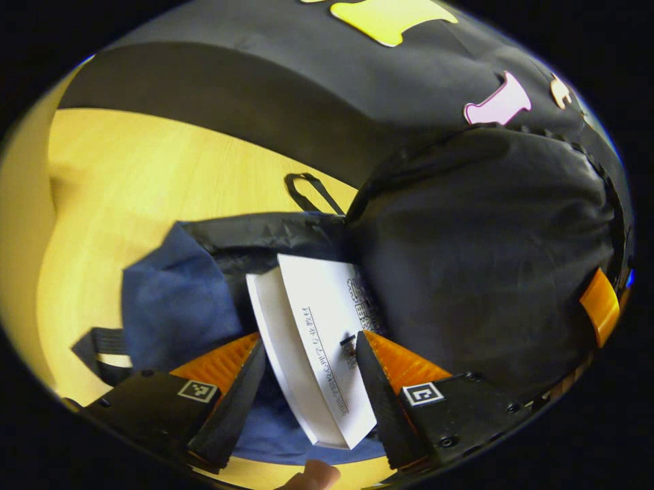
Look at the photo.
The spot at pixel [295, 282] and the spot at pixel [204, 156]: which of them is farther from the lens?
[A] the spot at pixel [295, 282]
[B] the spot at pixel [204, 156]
[B]

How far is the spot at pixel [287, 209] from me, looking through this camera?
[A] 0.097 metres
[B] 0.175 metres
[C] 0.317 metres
[C]

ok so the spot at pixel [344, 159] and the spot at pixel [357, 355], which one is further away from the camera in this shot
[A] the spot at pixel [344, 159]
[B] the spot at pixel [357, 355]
[A]

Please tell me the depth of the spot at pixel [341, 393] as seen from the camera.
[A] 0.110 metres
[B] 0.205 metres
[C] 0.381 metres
[A]

